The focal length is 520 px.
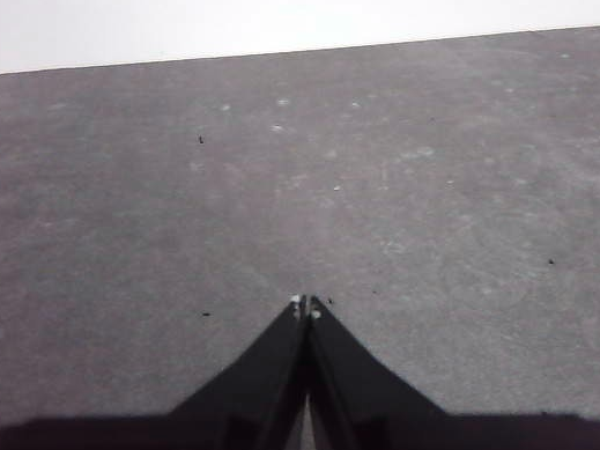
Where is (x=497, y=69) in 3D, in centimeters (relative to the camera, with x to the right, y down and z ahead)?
(25.2, -19.7, 66.3)

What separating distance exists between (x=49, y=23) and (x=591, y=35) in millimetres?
771

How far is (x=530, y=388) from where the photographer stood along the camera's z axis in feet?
0.854

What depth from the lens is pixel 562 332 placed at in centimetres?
29.0

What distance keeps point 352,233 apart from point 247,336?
0.118m

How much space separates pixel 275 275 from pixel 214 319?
5.1 cm

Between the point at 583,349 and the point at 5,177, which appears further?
the point at 5,177

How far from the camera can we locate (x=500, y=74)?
0.649 meters

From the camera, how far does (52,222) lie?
397 millimetres

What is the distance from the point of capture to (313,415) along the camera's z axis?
11.3cm

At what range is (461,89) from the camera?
610mm

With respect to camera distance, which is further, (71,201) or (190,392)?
(71,201)

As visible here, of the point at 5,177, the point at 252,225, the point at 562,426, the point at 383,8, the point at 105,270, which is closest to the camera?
the point at 562,426

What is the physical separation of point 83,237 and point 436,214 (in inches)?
10.12

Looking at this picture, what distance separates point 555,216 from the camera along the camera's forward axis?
0.384 m

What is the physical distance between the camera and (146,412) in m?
0.257

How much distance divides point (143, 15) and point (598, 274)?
24.42 inches

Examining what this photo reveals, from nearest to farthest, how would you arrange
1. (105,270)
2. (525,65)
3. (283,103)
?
(105,270) < (283,103) < (525,65)

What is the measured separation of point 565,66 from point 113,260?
0.605m

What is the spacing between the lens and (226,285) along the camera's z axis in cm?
33.2

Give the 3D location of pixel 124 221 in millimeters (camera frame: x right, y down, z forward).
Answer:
(-132, -3, 395)

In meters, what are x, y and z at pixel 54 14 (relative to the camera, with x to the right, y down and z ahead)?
(-0.316, -0.272, 0.676)

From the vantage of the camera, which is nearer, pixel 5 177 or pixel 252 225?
pixel 252 225
